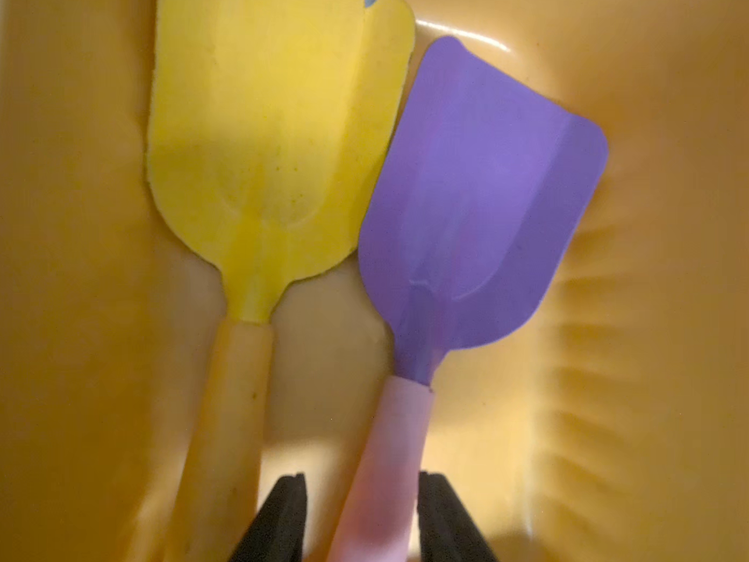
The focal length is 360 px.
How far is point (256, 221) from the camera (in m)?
0.11
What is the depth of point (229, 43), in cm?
10.3
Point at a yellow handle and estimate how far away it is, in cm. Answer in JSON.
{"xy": [215, 507], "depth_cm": 9.6}
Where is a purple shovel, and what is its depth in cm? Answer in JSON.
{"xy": [494, 162], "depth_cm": 12.1}
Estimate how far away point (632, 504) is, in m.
0.11
